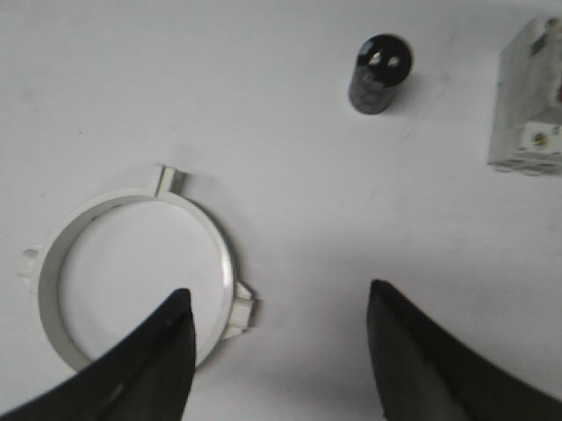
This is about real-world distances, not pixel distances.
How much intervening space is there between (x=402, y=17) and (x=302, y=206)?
141mm

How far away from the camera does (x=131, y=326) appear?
0.268m

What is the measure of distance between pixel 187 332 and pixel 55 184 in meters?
0.223

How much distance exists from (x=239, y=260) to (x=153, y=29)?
16.6cm

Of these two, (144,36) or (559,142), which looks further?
(144,36)

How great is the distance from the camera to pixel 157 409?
8.2cm

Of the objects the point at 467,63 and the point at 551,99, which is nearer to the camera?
the point at 551,99

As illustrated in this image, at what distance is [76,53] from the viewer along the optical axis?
0.295 m

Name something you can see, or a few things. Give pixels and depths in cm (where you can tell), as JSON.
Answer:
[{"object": "cylinder", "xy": [380, 72], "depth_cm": 23.5}, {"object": "ring", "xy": [133, 272]}]

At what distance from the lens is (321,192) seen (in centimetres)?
27.6

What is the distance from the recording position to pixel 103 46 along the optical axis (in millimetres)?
294

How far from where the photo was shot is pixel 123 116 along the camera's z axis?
0.288m

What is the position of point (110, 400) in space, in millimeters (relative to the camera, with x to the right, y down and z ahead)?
(-26, 31, 67)

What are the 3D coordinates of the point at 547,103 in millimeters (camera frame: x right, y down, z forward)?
(129, -47, 210)

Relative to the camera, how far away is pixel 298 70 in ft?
0.941

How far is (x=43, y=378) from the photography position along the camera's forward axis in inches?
10.46

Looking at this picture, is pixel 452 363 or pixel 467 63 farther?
pixel 467 63

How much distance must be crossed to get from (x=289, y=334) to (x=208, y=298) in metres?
0.054
